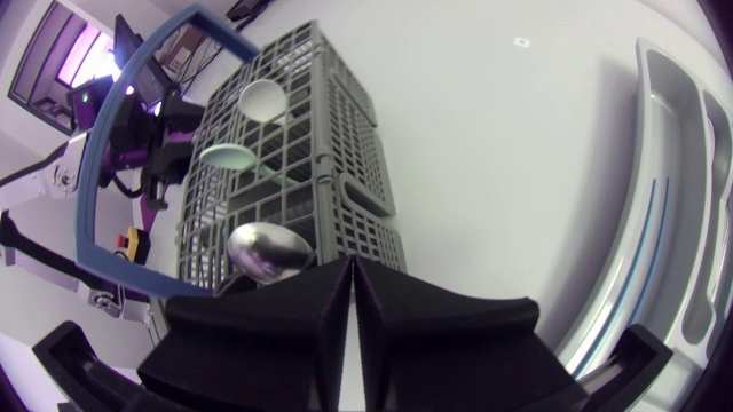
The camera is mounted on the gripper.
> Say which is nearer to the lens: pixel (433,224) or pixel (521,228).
pixel (521,228)
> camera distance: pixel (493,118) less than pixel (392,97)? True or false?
True.
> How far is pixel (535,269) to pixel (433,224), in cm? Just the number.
9.2
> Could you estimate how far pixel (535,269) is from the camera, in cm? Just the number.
15.4
